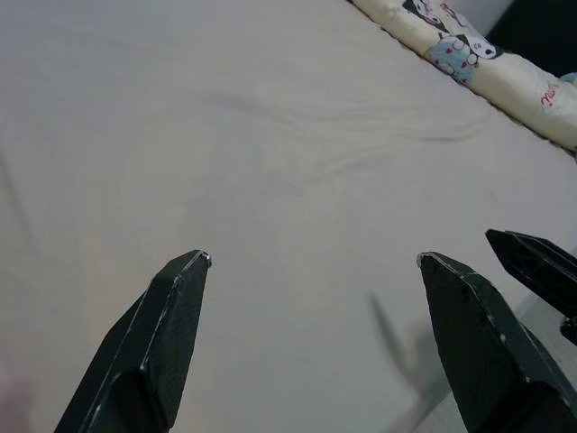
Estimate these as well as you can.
Compared with point (378, 169), is point (212, 140) closer to the camera? Reply YES or NO.
Answer:
YES
Give me the depth of point (319, 198). Use inches.
Answer:
14.9
How far away does point (216, 94) sit from the point where this was shot, in inches?
Answer:
17.0
